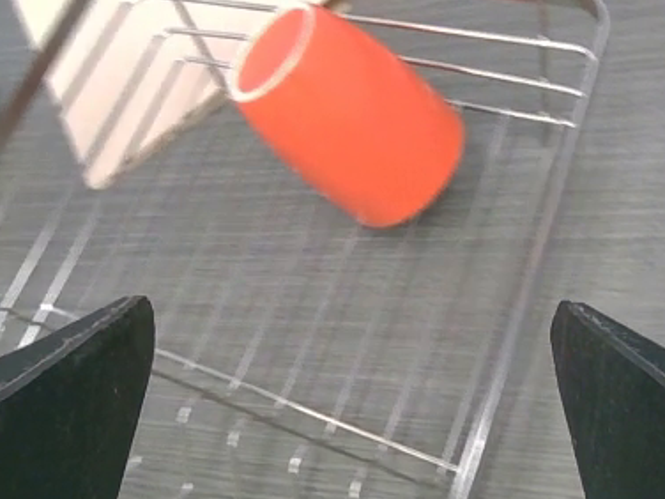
> Can I get the width of the smooth orange cup?
73 mm
> How long is the smooth orange cup, as best you can tell?
120 mm
> What's the camera depth reading for the smooth orange cup?
323 mm
